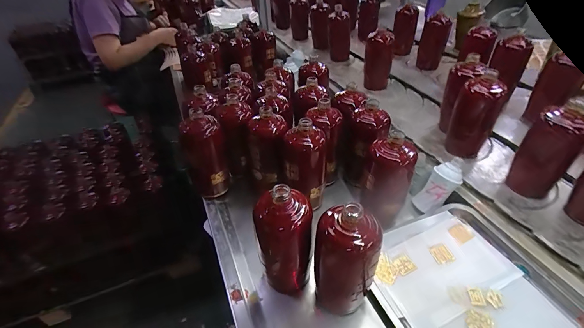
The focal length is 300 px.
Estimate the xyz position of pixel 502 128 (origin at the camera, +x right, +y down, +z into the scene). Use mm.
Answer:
(580, -97, 822)

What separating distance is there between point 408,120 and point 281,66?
373 millimetres

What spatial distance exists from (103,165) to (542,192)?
1.301m

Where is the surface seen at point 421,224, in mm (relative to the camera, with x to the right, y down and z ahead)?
(236, 112, 546)

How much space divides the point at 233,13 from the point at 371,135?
1.215m

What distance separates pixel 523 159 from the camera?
57.0 cm

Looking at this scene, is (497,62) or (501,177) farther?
(497,62)

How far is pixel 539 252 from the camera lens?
1.635ft

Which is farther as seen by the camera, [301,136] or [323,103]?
[323,103]

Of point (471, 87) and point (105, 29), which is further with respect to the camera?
point (105, 29)

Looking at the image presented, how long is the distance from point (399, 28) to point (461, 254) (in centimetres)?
94.6

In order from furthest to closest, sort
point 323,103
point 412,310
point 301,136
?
point 323,103
point 301,136
point 412,310

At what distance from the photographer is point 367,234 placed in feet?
1.174

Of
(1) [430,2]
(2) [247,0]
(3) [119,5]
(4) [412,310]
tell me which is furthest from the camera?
(2) [247,0]

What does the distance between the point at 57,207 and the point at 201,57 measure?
0.661m

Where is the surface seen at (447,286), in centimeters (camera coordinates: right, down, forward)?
(24.5, 19.3, 47.1)

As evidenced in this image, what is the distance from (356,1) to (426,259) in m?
1.341

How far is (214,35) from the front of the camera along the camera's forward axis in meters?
1.060

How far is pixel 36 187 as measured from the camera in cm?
101.7

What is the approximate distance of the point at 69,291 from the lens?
106.6cm

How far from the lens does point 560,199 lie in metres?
0.583

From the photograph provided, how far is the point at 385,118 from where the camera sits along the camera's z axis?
1.920 feet

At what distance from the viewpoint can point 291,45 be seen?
4.676 ft
